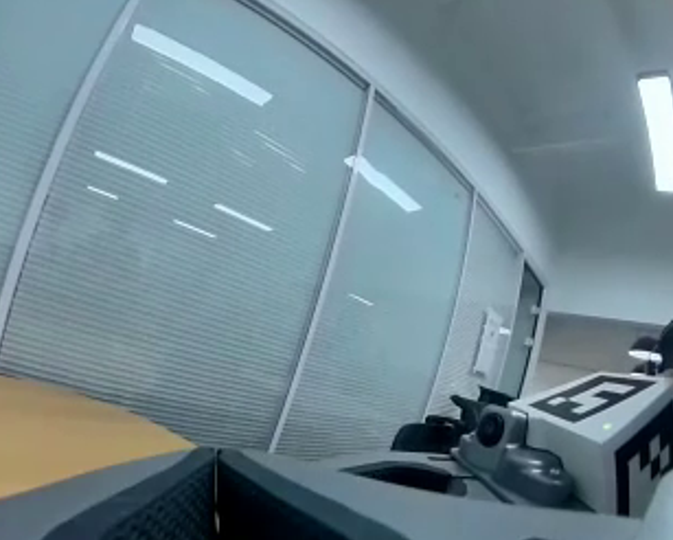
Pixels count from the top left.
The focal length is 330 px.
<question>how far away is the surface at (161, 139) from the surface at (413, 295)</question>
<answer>The distance is about 145 centimetres.</answer>
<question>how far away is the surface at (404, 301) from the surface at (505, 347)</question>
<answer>The distance is about 159 centimetres.</answer>
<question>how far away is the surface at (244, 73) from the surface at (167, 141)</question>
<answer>The distance is about 44 centimetres.</answer>
